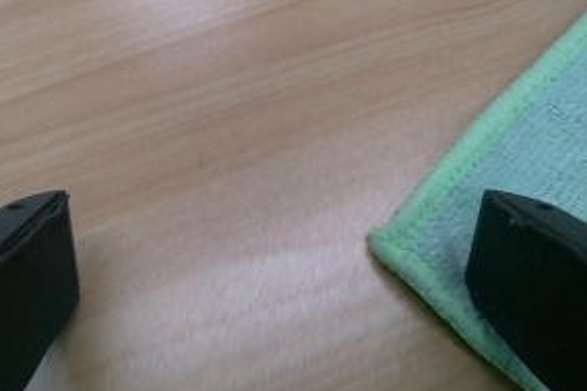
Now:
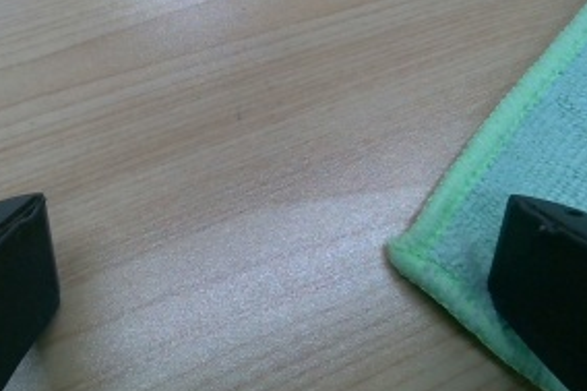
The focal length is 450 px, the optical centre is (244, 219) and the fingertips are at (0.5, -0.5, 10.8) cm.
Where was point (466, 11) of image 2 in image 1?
[437, 50]
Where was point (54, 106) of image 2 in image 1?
[14, 156]
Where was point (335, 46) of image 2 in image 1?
[303, 89]
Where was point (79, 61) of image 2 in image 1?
[42, 107]
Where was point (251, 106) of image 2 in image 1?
[215, 153]
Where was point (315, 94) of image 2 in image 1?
[281, 139]
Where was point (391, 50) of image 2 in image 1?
[360, 92]
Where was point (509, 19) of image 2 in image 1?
[481, 58]
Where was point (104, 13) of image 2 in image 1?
[69, 56]
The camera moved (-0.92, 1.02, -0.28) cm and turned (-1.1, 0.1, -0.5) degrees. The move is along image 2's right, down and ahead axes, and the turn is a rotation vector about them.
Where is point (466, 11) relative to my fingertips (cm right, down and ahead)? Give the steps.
Same point in image 1: (437, 50)
Lens distortion: small
Without the rotation = (437, 50) rotated by (1.1, -0.1, 0.5) degrees = (439, 42)
Disparity in y = 42 - 11 = 31 px
Pixels from centre = 42 - 219 = -177 px
Depth = (focal length · move down - pixels from centre · move ahead) / disparity = (450 · 1.02 - (-177) · (-0.28)) / 31 = (459 - 49.56) / 31 = 409.44 / 31 = 13.2 cm
Right of the camera = (x - centre x) · depth / focal length = (466 - 244) · 13.2 / 450 = 6.5 cm
Down from the camera = (y - centre y) · depth / focal length = (11 - 219) · 13.2 / 450 = -6.1 cm
Offset = (right, down, depth) - fingertips = (6.5, -6.1, 13.2) - (0.5, -0.5, 10.8) = (6.0, -5.6, 2.4) cm
If I closed now, would that point be between the fingertips? no
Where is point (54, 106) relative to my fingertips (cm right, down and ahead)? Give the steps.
Same point in image 1: (14, 156)
Lens distortion: small
Without the rotation = (14, 156) rotated by (1.1, -0.1, 0.5) degrees = (13, 145)
Disparity in x = 13 - 54 = -41 px
Pixels from centre = 13 - 244 = -231 px
Depth = (focal length · move right - pixels from centre · move ahead) / disparity = (450 · (-0.92) - (-231) · (-0.28)) / (-41) = (-414 - 64.68) / (-41) = -478.68 / (-41) = 11.7 cm
Right of the camera = (x - centre x) · depth / focal length = (54 - 244) · 11.7 / 450 = -4.9 cm
Down from the camera = (y - centre y) · depth / focal length = (106 - 219) · 11.7 / 450 = -2.9 cm
Offset = (right, down, depth) - fingertips = (-4.9, -2.9, 11.7) - (0.5, -0.5, 10.8) = (-5.4, -2.4, 0.9) cm
If I closed now, would that point be between the fingertips? no
